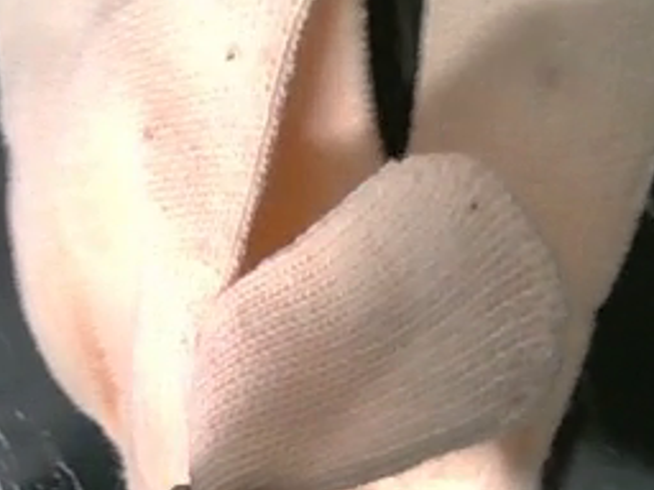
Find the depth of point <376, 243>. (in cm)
11.9 centimetres
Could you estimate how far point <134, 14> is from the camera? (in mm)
147 millimetres
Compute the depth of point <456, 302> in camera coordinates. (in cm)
11.7 centimetres
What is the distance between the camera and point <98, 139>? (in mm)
158 millimetres
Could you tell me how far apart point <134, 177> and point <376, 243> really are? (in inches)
1.9 inches
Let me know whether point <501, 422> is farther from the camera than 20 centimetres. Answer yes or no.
no
